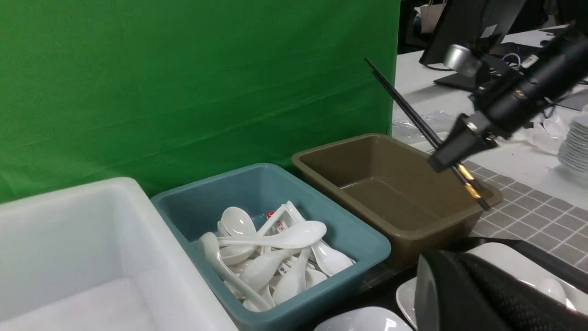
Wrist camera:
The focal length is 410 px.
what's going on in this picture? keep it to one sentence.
a black robot gripper is holding a pair of dark chopsticks over a brown bin, next to a blue bin full of white spoons and an empty white bin, with a green backdrop behind.
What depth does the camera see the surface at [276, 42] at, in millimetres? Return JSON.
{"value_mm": 664}
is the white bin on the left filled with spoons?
no, the part of it you can see looks empty.
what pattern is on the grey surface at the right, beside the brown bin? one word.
grid
